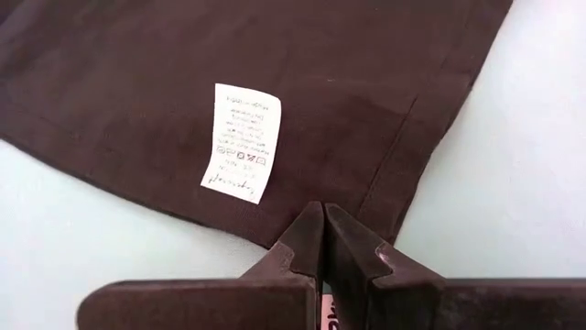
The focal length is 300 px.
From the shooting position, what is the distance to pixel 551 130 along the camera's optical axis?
0.12 m

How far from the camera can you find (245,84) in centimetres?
14.1

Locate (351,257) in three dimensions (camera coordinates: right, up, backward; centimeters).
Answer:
(1.3, -2.1, -7.1)

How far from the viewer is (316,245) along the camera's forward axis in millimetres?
74

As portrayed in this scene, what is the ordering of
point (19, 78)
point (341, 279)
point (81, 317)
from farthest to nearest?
point (19, 78)
point (341, 279)
point (81, 317)

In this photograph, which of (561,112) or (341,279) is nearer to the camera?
(341,279)

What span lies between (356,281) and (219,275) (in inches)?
2.91

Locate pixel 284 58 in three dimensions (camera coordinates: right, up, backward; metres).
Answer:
(-0.005, 0.051, -0.140)

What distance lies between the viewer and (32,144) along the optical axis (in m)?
0.15

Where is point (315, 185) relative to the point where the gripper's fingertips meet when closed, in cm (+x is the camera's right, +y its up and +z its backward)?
(-0.2, 1.2, -0.9)

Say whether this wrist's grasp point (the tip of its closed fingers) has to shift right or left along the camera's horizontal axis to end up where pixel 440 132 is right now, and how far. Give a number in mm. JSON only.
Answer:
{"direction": "right", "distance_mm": 49}

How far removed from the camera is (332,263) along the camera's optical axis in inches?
3.50

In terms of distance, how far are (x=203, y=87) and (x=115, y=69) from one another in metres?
0.05

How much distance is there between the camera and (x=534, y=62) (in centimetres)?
12.3

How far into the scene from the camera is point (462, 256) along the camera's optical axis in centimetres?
10.7

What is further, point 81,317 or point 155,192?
point 155,192

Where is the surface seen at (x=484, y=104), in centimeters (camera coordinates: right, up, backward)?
(7.8, 2.6, -12.1)

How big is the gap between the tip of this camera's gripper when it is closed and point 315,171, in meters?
0.02

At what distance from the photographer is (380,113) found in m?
0.12

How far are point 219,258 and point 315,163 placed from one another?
57 millimetres

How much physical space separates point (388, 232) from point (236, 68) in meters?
0.10

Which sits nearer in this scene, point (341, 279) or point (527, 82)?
point (341, 279)

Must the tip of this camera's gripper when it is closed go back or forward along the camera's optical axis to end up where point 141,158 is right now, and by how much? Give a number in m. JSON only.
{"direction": "forward", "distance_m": 0.028}

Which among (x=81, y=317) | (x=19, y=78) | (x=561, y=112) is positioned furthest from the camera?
(x=19, y=78)

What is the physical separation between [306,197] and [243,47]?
0.269ft

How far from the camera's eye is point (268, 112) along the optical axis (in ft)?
0.42

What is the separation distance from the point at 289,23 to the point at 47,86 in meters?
0.14
